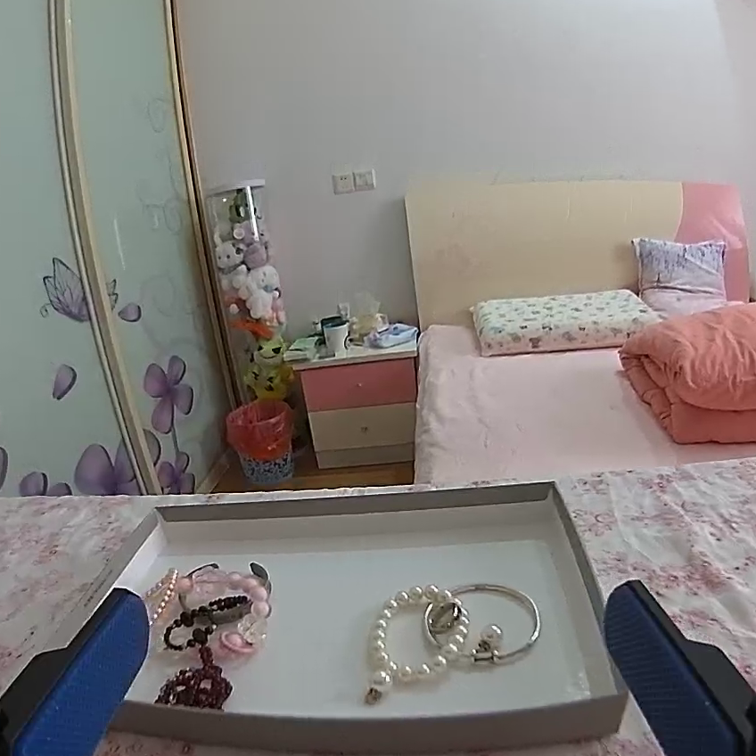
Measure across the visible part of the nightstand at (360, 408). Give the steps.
Actual span ~ 46.8 cm
Opposite edges: (353, 348), (367, 464)
Span in the image = sqrt((367 - 353)**2 + (464 - 348)**2) = 117 px
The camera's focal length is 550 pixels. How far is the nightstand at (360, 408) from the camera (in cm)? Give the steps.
Distance from the camera = focal length * actual span / span in the image = 550 * 46.8 / 117 = 220.0 cm
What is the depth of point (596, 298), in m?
1.967
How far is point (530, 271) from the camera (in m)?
2.119
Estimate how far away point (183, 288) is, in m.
2.070
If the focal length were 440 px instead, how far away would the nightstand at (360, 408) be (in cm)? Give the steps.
Distance from the camera = focal length * actual span / span in the image = 440 * 46.8 / 117 = 176.0 cm
